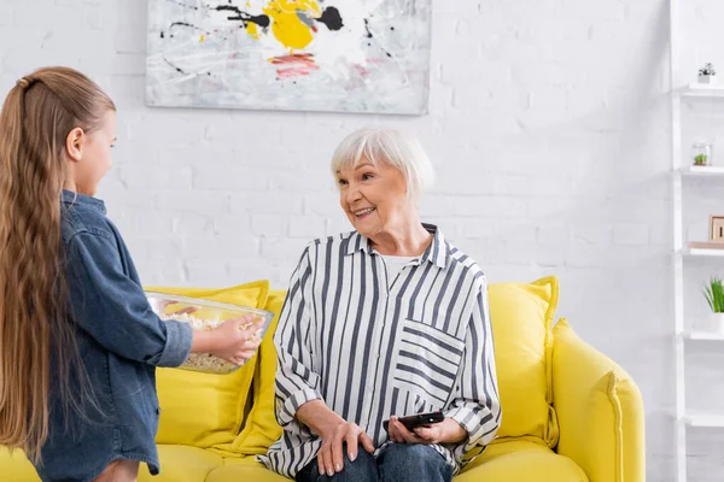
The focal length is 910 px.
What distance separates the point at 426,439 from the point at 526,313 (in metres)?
0.69

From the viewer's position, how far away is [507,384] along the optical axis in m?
2.37

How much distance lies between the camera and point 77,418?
1539mm

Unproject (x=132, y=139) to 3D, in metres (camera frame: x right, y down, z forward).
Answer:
(-0.77, -0.34, 3.07)

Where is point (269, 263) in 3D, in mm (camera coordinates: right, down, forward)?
(-312, 75, 3086)

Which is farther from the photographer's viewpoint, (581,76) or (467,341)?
(581,76)

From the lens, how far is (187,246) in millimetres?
3084

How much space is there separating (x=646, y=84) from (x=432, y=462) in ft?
5.83

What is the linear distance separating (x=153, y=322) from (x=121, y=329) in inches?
2.3

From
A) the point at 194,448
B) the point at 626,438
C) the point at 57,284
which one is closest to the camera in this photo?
the point at 57,284

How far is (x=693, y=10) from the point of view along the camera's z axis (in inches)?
123

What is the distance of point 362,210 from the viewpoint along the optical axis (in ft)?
7.12

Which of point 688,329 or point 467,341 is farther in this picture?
point 688,329

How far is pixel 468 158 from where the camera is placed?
3.10 meters

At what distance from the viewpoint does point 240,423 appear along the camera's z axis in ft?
8.05

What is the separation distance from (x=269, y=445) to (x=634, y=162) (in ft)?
5.22

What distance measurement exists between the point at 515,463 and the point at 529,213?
124cm

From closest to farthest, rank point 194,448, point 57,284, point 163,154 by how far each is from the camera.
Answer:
point 57,284, point 194,448, point 163,154

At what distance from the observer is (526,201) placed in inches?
122

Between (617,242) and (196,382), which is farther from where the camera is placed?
(617,242)

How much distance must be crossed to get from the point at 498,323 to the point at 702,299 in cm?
107

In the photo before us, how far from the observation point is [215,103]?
3.05 meters

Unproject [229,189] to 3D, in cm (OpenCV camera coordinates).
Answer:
(-45, -17, 308)
